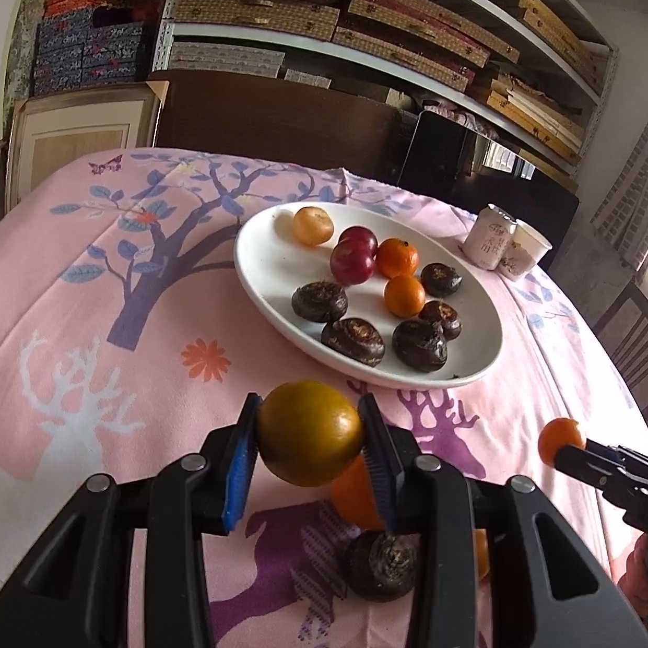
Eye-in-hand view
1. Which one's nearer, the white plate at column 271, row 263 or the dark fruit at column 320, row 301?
The dark fruit.
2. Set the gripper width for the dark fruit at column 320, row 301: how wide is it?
About 40 millimetres.
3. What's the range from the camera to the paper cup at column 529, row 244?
About 393 millimetres.
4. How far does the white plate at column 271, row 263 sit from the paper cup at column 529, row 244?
About 390 millimetres.
